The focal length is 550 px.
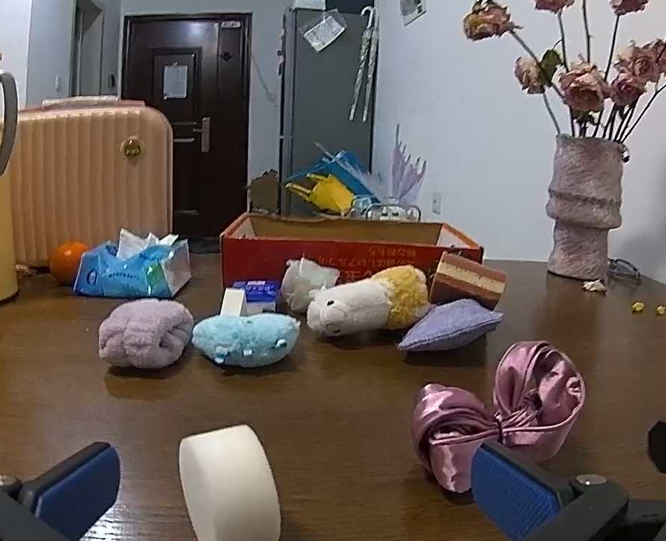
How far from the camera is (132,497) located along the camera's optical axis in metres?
0.270

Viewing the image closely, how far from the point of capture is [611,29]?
3.357ft

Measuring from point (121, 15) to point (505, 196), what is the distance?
421.1 centimetres

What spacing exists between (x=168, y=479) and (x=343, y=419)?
135 mm

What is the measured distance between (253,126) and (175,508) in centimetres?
482.8

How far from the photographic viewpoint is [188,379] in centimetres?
42.5

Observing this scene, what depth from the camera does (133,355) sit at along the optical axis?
413 millimetres

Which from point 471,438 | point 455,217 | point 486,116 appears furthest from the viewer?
point 455,217

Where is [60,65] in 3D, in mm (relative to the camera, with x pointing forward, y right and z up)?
(3056, -1704, 1345)

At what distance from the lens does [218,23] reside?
179.22 inches

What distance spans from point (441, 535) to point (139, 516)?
0.516 ft

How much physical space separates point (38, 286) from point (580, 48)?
48.53 inches

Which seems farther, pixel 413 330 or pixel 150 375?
pixel 413 330

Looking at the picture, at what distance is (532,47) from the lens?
139.7cm

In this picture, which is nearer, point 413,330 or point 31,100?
point 413,330

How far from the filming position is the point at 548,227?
1.374 m

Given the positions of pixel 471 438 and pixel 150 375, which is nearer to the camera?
pixel 471 438

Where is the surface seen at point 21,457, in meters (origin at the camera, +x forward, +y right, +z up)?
(0.290, -0.194, -0.114)

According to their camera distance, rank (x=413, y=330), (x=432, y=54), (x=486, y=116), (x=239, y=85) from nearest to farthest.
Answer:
(x=413, y=330)
(x=486, y=116)
(x=432, y=54)
(x=239, y=85)

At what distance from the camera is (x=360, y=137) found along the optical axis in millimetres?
3335

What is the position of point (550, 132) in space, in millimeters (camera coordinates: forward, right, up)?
(1337, 568, 364)

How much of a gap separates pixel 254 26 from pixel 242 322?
4.759 metres

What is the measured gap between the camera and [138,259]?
2.100 feet
